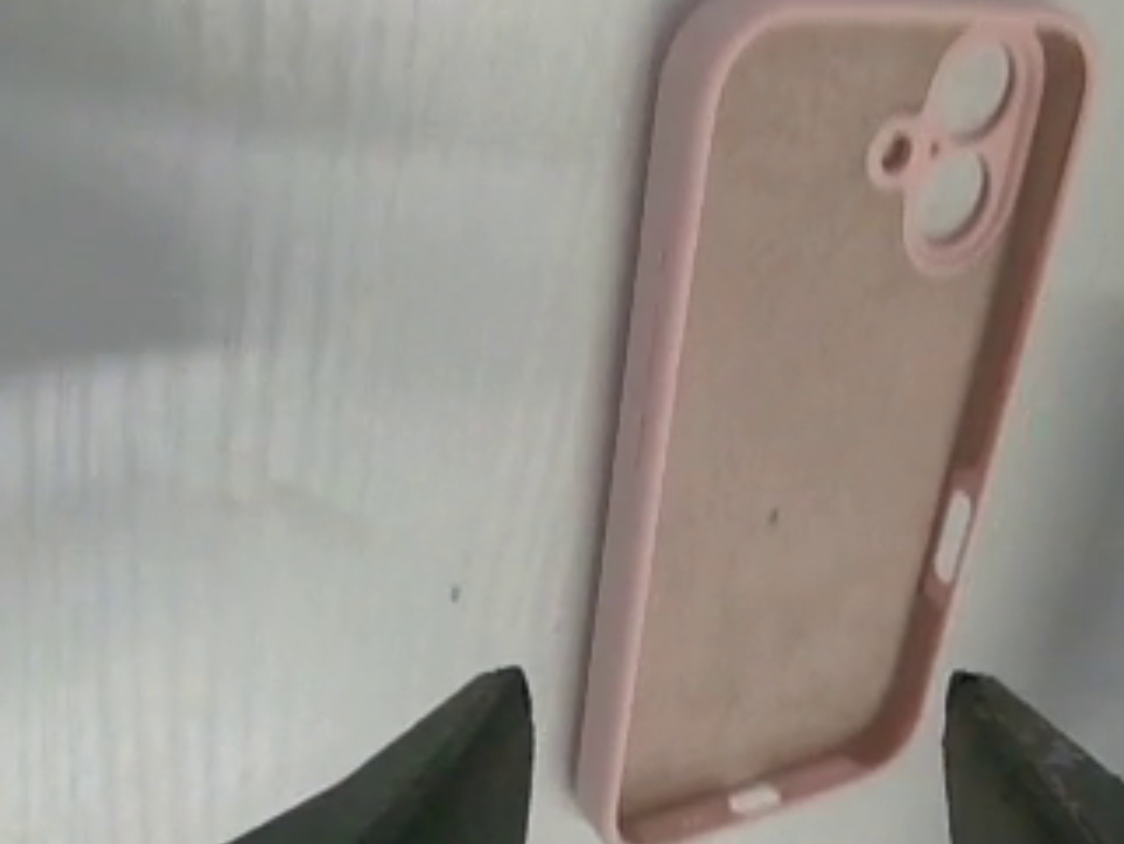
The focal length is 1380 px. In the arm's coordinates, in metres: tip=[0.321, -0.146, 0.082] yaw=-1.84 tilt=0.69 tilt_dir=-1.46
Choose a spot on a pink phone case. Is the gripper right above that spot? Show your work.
Pink phone case: at (831, 309)
Where the gripper would land: (448, 435)
Gap right in the image: about 0.066 m
Gap up in the image: about 0.001 m
Image right, in the arm's axes = (cos(yaw), sin(yaw)) = (cos(-1.84), sin(-1.84)) = (-0.266, -0.964)
Image up, in the arm's axes = (-sin(yaw), cos(yaw)) = (0.964, -0.266)
Move = gap right * image right + gap up * image up = 0.066 * (-0.266, -0.964) + 0.001 * (0.964, -0.266) = (-0.017, -0.064) m
New position = tip + move = (0.321, -0.146) + (-0.017, -0.064) = (0.304, -0.210) m
Length of the move = sqrt((-0.017)^2 + (-0.064)^2) = 0.066 m
Lined up (within 0.02 m)? 0.066 >= 0.02, so no
